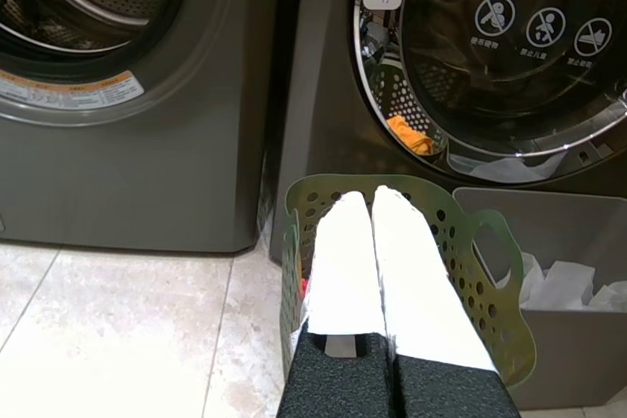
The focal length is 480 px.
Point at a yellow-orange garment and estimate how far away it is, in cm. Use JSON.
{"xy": [415, 138], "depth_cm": 78.8}
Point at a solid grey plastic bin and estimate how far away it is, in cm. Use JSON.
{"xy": [591, 229], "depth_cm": 90.3}
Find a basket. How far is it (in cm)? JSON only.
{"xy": [492, 306], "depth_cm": 65.6}
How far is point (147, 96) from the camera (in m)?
0.771
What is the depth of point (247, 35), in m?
0.718
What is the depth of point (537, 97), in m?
0.771
